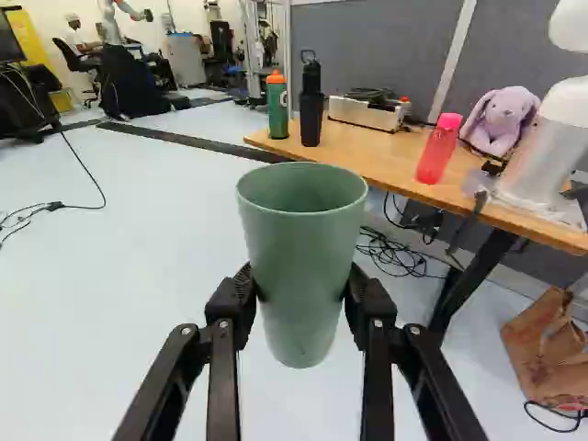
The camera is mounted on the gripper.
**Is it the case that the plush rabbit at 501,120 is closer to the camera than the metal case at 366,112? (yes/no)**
Yes.

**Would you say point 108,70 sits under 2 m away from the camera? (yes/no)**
No.

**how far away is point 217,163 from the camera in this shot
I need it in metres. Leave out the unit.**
2.235

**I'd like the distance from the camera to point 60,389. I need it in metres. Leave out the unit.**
0.749

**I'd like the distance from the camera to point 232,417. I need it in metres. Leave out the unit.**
0.081

